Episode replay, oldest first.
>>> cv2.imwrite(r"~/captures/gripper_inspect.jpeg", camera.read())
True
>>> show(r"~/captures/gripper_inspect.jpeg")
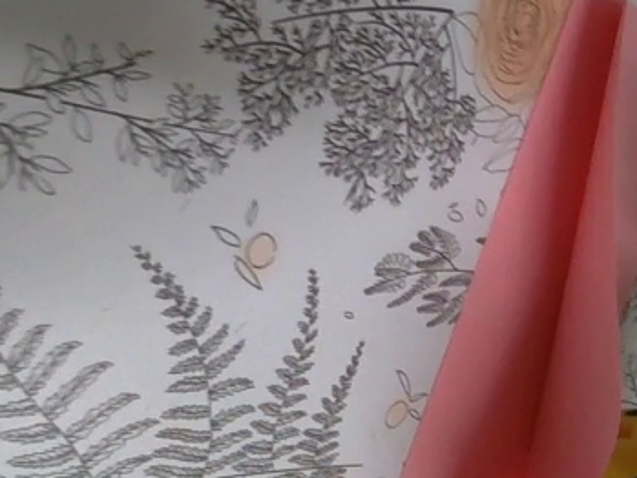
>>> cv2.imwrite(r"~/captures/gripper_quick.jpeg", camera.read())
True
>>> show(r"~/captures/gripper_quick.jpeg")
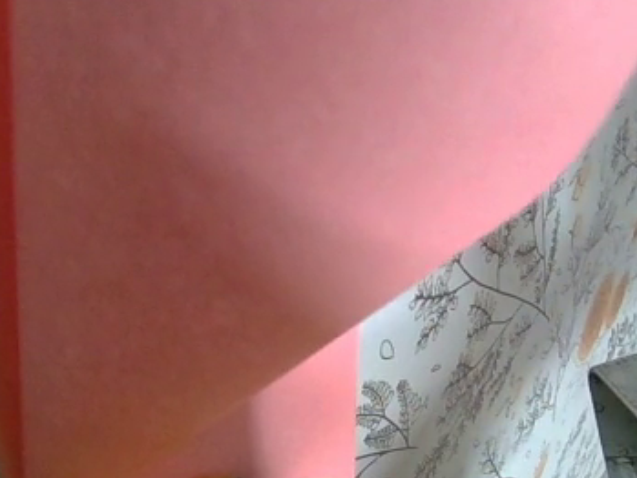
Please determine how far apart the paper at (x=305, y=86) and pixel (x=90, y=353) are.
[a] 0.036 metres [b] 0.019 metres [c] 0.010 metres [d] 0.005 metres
a
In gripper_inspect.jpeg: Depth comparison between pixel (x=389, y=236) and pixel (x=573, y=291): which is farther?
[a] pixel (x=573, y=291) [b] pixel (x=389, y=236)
a
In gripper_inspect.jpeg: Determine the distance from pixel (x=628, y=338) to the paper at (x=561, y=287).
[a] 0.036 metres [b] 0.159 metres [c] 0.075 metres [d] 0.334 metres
c
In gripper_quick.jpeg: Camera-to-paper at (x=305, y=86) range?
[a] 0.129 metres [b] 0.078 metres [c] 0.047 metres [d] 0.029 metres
b
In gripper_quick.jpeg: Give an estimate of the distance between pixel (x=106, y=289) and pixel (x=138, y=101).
0.018 metres.
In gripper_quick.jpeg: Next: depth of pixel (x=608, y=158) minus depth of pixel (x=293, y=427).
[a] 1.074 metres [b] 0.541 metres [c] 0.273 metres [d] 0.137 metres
d
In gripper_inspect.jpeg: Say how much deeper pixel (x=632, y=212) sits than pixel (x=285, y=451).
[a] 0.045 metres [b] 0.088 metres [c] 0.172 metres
b
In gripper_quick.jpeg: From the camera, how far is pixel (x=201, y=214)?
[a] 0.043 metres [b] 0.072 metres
b
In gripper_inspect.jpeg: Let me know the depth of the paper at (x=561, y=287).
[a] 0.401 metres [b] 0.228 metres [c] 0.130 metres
b
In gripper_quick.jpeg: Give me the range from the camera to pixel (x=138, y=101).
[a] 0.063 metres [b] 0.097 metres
a
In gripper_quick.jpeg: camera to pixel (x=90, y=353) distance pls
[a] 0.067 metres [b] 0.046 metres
a
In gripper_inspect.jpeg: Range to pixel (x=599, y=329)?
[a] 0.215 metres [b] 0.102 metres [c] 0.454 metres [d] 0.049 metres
a
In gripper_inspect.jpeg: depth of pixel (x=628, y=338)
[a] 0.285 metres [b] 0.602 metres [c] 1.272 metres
a
